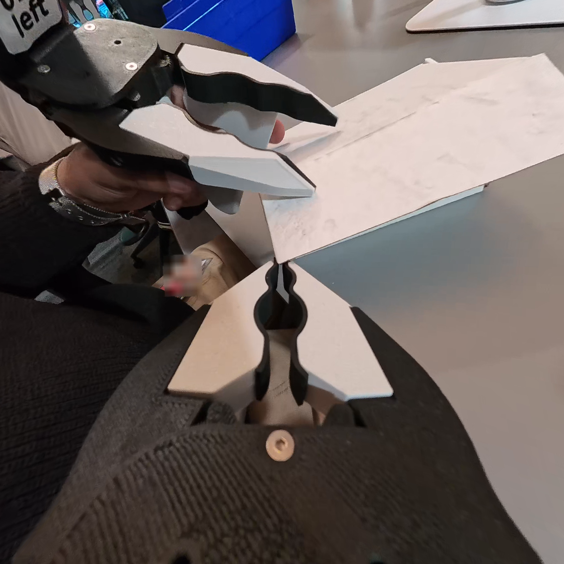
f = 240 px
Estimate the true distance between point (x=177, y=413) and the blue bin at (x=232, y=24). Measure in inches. Roughly 24.2 inches.
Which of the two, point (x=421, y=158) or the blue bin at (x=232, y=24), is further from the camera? The blue bin at (x=232, y=24), I'd say.
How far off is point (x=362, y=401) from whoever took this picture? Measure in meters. It's about 0.062 meters away.
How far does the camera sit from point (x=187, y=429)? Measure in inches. Looks like 2.2 inches.
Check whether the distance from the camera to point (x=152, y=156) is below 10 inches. Yes
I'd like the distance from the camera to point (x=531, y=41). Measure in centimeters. Close to 23.6 centimeters.
